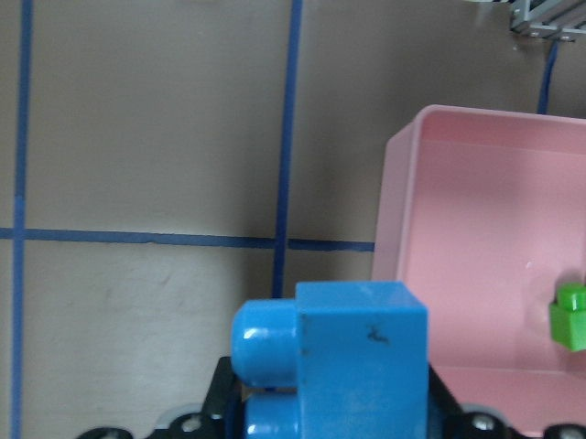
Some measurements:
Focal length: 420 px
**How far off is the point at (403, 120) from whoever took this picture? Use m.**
0.409 m

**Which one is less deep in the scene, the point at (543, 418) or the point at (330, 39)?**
the point at (543, 418)

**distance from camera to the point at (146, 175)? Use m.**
0.398 m

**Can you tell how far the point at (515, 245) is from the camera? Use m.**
0.423 m

